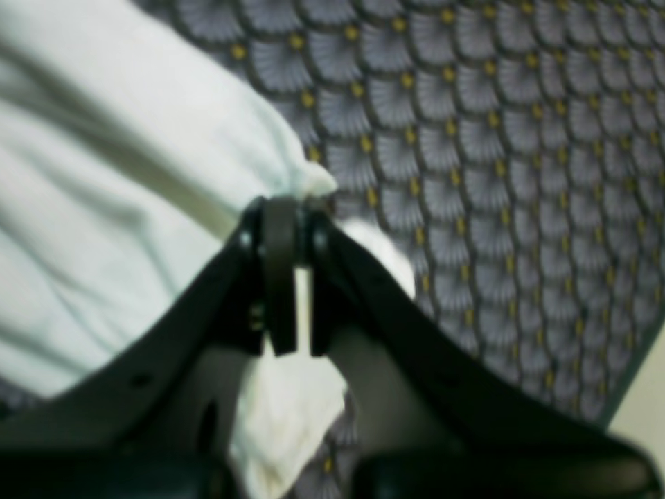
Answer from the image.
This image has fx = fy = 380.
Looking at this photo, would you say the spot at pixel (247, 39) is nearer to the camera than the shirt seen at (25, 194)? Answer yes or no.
No.

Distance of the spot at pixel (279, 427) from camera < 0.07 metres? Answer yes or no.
No.

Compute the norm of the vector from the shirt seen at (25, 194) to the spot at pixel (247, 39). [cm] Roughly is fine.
Around 11 centimetres.

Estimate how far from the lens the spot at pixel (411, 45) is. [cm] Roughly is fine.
Around 20 centimetres.

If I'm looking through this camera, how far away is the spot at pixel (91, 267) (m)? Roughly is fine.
Depth: 0.14 metres.

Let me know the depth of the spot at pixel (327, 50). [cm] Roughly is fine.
Looks like 18 centimetres.

